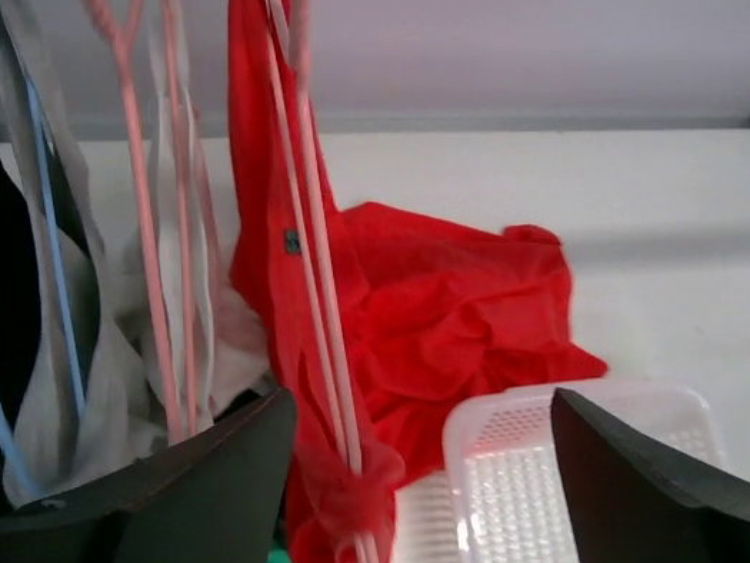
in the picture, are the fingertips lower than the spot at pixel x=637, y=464 No.
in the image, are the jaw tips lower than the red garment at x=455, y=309 Yes.
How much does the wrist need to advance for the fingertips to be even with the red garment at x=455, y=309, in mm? About 301 mm.
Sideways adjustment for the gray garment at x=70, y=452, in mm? Left by 140 mm.
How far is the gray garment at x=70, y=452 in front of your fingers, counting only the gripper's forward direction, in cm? About 2 cm.
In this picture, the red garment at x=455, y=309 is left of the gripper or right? Right.
